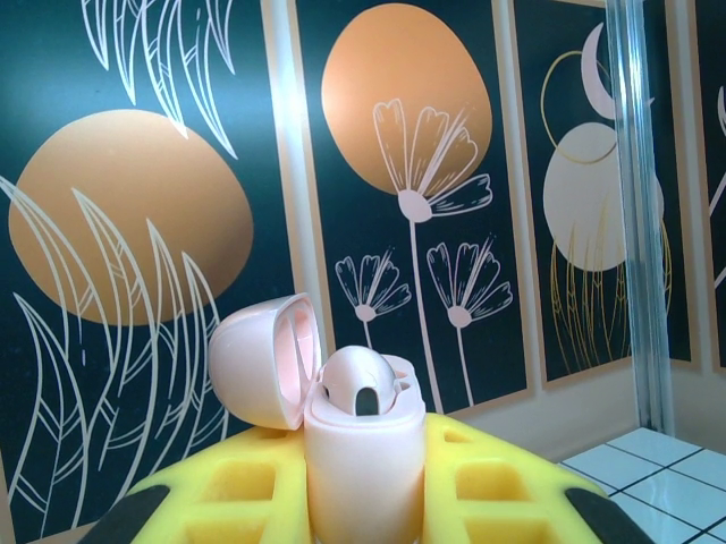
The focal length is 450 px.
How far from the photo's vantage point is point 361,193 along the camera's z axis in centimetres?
58.0

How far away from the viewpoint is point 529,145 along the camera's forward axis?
0.70 m

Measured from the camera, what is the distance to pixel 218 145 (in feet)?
1.66

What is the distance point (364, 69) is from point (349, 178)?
0.14 metres

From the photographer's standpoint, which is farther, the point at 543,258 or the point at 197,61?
the point at 543,258

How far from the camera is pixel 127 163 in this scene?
0.47m

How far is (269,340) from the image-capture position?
0.07 m

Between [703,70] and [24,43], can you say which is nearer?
[24,43]

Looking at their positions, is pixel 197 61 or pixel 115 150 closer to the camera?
pixel 115 150

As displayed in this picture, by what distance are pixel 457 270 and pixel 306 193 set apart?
0.799 feet

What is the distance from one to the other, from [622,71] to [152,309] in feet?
2.71

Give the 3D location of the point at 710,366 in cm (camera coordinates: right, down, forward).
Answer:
(56.8, 15.0, 72.1)

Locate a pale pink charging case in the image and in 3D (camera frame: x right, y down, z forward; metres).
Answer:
(361, 459), at (0.000, 0.027, 0.066)

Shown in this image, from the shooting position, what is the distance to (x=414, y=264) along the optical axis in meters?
0.61

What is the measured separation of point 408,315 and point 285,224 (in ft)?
0.68

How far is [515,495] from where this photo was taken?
68 millimetres

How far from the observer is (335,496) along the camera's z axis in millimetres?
68

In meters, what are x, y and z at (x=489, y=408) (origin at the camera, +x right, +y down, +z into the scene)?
(0.193, 0.201, 0.670)
